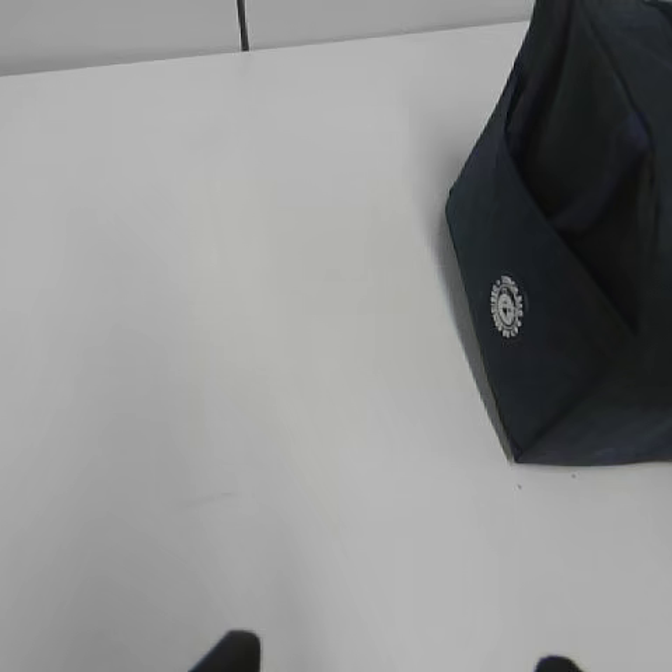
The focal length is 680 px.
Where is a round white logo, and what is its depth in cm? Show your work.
Location: (511, 305)
Opposite edges: (506, 276), (506, 338)
Size in the image = 338 - 276 = 62 px
Physical size: about 3.1 cm
Distance = focal length * physical size / size in the image = 680 * 3.1 / 62 = 34.0 cm
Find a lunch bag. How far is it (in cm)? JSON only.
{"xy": [633, 252], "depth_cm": 25.7}
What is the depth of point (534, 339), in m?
0.324
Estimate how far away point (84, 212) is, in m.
0.427
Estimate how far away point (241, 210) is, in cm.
43.3
